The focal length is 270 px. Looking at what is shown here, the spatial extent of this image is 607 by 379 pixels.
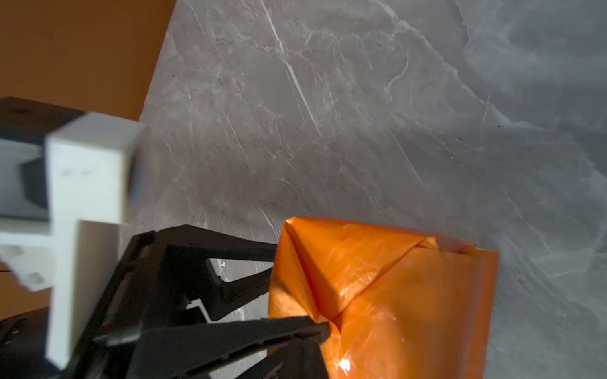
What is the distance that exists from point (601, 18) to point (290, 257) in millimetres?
275

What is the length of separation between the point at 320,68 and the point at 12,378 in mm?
347

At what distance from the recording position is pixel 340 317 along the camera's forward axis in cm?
12.3

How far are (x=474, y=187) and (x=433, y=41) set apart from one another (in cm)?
14.3

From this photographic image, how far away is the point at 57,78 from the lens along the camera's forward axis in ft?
1.731

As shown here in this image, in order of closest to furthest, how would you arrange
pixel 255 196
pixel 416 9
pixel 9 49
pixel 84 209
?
pixel 84 209 → pixel 416 9 → pixel 255 196 → pixel 9 49

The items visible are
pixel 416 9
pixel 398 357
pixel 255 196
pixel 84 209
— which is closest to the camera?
pixel 84 209

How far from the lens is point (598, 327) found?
16.7cm

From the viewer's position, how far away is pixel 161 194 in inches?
19.27

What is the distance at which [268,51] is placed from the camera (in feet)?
1.330

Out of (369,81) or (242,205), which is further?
(242,205)

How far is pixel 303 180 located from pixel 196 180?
20.9 cm

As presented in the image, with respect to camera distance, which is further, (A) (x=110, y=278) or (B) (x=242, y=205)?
(B) (x=242, y=205)

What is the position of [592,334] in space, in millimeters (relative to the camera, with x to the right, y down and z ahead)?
(181, 85, 168)

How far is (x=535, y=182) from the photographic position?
0.200 m

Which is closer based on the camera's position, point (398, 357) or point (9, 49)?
point (398, 357)

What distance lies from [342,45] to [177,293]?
0.996 feet

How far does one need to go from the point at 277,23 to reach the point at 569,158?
37.4 cm

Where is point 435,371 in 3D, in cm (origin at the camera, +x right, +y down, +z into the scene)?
(5.3, 6.8, 10.6)

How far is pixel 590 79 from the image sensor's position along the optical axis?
19.7cm

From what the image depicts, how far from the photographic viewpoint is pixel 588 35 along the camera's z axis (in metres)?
0.203

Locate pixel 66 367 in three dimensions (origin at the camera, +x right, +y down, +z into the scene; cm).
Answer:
(-8.9, 6.3, 9.9)

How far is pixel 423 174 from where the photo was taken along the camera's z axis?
0.804 feet
